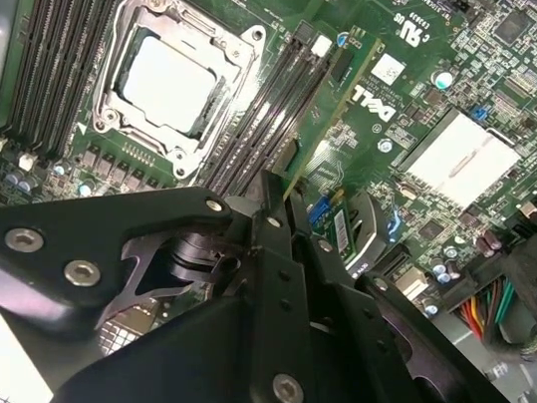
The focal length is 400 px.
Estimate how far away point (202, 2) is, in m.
0.20
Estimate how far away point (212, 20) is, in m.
0.20
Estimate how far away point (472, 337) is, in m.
0.25
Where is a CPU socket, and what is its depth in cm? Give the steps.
Position in the image: (174, 73)
Edge pixels: (145, 146), (199, 11)
Size in the image = sqrt((199 - 145)^2 + (146 - 11)^2) = 145 px
Physical size ≈ 8.2 cm
Distance from the camera = focal length * physical size / size in the image = 400 * 8.2 / 145 = 22.6 cm
